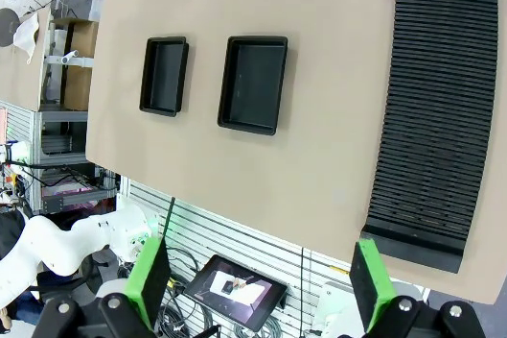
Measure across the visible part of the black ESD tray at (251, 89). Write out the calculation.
Actual size ≈ 19.1 cm
Edges: (246, 131), (258, 37)
Size in pixels = √((258 − 246)² + (131 − 37)²) = 95 px
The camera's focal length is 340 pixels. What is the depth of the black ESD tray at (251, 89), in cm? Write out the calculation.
Distance from the camera = focal length × actual size / size in pixels = 340 × 19.1 / 95 = 68.4 cm
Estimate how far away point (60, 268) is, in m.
0.79
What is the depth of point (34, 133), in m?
1.69
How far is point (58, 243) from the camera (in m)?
0.82
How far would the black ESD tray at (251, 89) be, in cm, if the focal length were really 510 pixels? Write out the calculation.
Distance from the camera = focal length × actual size / size in pixels = 510 × 19.1 / 95 = 102.5 cm
